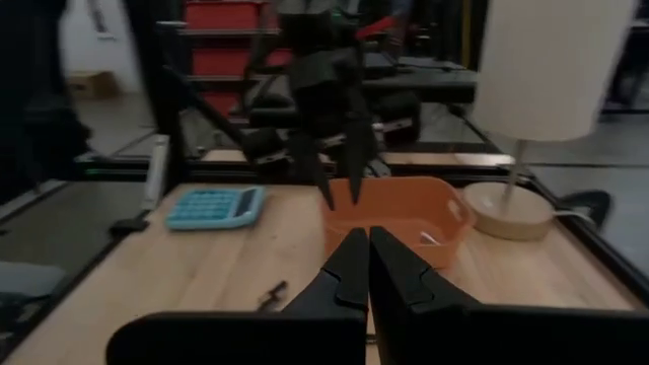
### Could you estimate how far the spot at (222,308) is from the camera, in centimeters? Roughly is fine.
Around 40 centimeters

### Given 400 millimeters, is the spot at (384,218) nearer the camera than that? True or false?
False

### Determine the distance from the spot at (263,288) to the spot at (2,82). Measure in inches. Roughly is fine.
Around 24 inches

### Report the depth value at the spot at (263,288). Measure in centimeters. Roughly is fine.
Around 43 centimeters

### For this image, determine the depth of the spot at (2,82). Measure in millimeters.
Around 591 millimeters

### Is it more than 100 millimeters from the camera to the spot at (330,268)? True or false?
False

